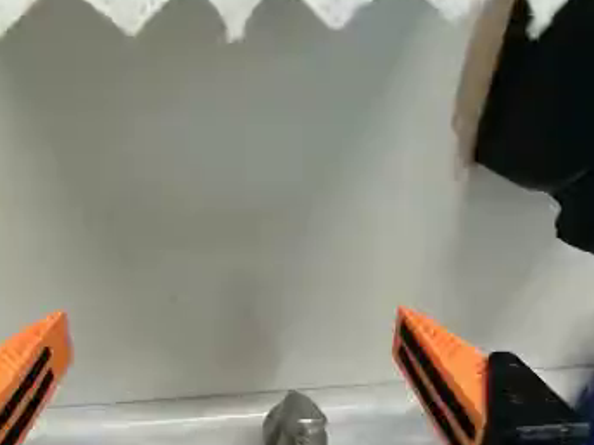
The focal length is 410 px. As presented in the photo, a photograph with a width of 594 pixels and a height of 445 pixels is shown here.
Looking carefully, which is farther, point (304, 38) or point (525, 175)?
point (525, 175)

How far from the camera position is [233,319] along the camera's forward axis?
14.61 inches

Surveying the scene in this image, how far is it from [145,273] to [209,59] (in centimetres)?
17.6

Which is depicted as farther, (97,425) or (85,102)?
(97,425)

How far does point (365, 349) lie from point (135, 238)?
0.249 m

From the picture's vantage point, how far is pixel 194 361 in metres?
0.386

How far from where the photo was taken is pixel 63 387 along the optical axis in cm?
36.8

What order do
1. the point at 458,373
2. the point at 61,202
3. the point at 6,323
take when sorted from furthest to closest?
the point at 6,323 → the point at 61,202 → the point at 458,373

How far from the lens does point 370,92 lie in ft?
0.971

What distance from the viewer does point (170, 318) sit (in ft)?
1.166

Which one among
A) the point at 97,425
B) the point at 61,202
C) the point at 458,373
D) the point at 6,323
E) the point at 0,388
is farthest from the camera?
the point at 97,425

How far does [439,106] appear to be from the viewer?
1.027 feet

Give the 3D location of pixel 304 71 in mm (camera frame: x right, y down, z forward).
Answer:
(5, -99, 279)

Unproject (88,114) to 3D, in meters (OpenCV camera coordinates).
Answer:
(-0.138, -0.072, 0.258)

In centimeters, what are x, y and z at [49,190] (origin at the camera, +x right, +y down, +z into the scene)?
(-17.9, -2.3, 27.6)

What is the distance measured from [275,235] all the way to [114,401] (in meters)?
0.242

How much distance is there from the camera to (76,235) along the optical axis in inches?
11.74

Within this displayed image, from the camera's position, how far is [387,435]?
1.475 feet

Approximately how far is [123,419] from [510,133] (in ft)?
1.339

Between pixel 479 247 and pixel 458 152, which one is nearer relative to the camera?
pixel 458 152

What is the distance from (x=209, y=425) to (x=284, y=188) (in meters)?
0.251

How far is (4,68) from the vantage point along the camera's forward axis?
0.764 feet

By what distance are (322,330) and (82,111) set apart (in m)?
0.280
